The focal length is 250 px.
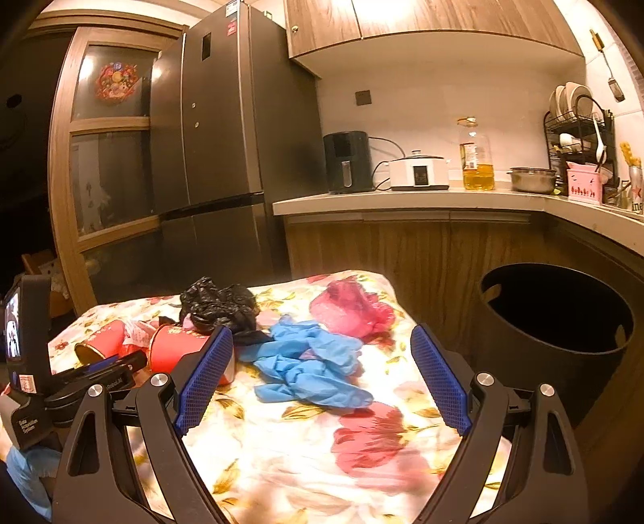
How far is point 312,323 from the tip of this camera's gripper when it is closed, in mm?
172

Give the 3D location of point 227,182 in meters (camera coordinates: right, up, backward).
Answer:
(-0.352, 0.308, -0.865)

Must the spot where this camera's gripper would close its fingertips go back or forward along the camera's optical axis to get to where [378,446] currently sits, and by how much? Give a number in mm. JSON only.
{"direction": "forward", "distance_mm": 28}

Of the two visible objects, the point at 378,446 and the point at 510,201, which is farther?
the point at 510,201

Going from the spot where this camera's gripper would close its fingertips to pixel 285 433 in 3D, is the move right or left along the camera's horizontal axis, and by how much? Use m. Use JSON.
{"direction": "left", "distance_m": 0.031}

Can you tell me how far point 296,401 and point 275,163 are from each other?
94.5 cm

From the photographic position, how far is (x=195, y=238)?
3.413 ft

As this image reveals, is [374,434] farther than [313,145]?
No

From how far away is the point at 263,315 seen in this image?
0.400 metres

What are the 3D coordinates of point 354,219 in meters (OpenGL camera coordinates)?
(0.121, 0.156, -0.859)

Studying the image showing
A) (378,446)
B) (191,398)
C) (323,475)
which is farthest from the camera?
(378,446)

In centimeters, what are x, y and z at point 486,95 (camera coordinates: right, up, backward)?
(89.7, 90.8, -88.7)

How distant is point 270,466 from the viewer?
0.144 meters

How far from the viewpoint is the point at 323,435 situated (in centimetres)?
17.5

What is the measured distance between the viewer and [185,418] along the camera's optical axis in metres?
0.062

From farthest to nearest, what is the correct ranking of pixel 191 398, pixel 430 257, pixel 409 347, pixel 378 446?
pixel 430 257 → pixel 409 347 → pixel 378 446 → pixel 191 398

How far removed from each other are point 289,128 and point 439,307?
0.995 m

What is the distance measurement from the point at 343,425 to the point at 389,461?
0.056 metres

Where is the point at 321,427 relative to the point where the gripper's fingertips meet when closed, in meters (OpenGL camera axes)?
(0.000, -0.106, -0.053)

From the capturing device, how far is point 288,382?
8.45 inches

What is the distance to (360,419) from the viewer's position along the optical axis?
0.191 metres

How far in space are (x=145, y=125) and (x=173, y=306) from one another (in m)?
1.267

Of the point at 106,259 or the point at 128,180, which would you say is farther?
the point at 128,180

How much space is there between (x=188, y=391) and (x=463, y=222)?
834mm

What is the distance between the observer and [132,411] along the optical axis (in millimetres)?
55

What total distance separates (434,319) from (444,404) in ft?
2.876

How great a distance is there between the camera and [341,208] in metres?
0.852
